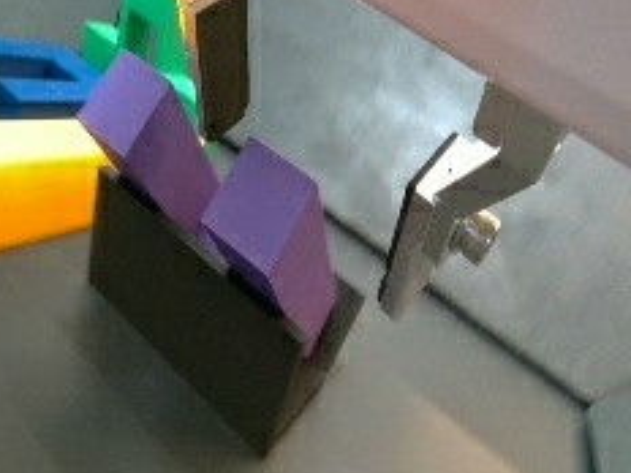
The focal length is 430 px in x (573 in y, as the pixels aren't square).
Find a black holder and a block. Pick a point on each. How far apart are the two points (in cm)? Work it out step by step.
Black holder: at (243, 354), depth ≈ 17.8 cm
Block: at (267, 218), depth ≈ 14.4 cm
Offset across the image ≈ 4.0 cm
Depth offset = 17.8 - 14.4 = 3.4 cm
Straight-line distance = √(offset across the image² + depth offset²) = √(4.0² + 3.4²) = 5.2 cm
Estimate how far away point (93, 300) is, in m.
0.216
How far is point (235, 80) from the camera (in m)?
0.153
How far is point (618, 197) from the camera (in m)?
0.363
